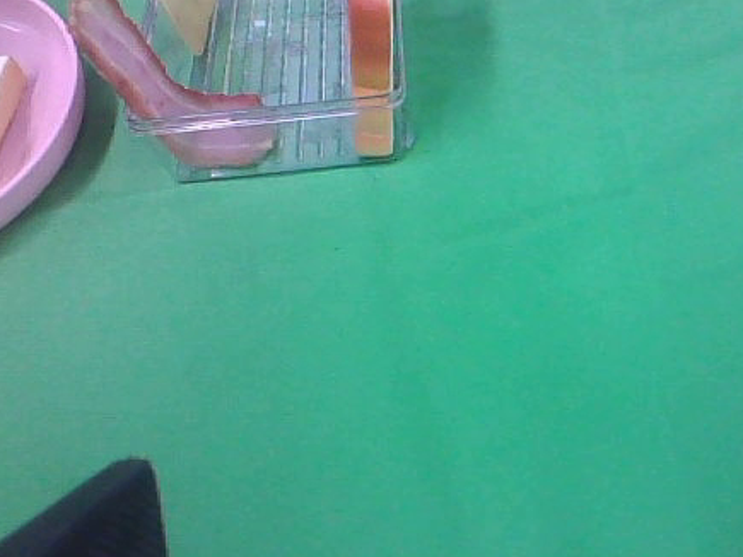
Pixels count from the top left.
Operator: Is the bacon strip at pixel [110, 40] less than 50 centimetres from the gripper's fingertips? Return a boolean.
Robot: True
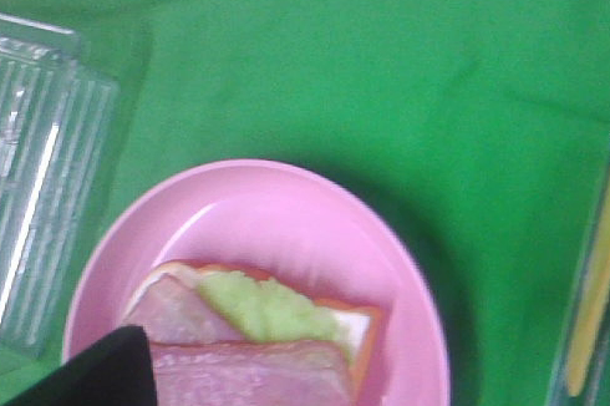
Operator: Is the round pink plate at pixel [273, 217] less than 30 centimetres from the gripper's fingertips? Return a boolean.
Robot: True
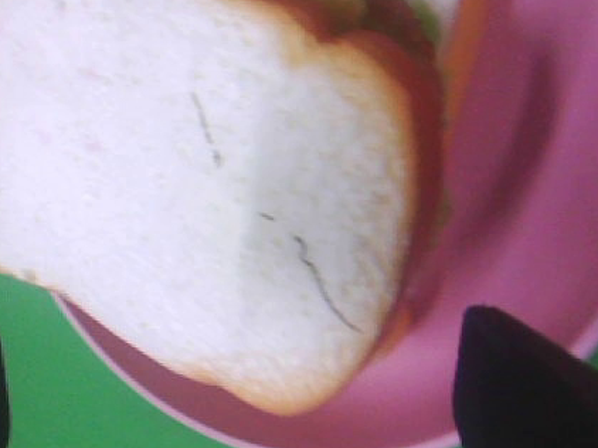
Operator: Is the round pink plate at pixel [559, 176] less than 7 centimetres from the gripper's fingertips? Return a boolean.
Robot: False
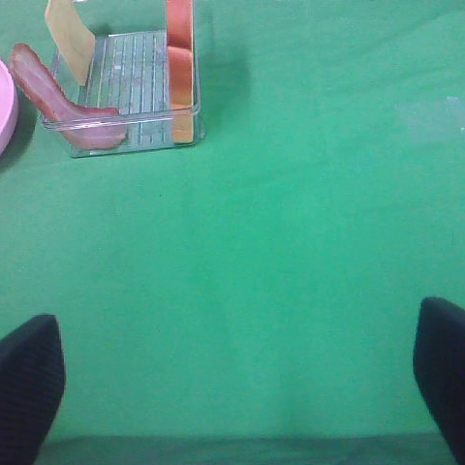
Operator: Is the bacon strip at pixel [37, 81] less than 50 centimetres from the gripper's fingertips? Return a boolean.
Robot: True
